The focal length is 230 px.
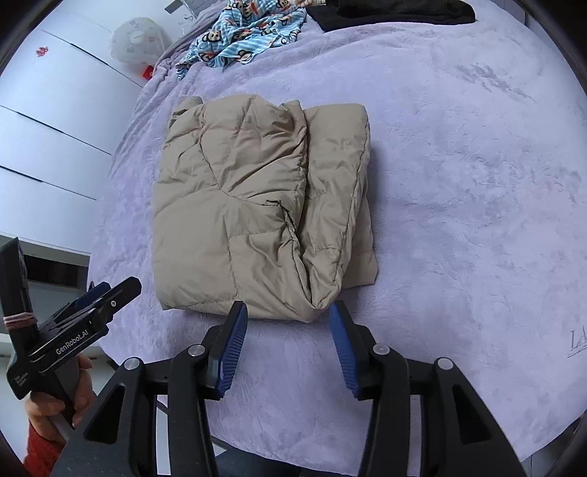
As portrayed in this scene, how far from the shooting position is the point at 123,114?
123.5 centimetres

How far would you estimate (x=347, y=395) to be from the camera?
0.208 meters

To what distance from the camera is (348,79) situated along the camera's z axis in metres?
0.306

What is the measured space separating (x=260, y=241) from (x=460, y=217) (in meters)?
0.232

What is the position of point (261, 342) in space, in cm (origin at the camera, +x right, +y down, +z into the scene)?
(-3.3, 11.6, 26.9)

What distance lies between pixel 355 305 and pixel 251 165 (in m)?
0.189

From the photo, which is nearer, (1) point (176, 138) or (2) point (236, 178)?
(2) point (236, 178)

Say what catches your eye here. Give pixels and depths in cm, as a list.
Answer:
- beige quilted puffer jacket (256, 205): 19.5 cm
- lilac bedspread (458, 183): 21.2 cm

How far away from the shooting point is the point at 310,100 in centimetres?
33.0

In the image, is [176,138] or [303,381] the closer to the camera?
[303,381]

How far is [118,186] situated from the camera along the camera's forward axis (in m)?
0.572

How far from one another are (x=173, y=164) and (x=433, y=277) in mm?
350

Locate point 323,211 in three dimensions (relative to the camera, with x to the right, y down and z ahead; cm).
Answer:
(2.9, -3.2, 18.2)

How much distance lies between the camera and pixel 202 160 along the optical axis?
0.793 feet

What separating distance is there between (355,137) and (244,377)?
0.314 meters

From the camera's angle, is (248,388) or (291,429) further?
(248,388)

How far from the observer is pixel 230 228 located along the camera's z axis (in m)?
0.202

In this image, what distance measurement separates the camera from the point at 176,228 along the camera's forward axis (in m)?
0.231
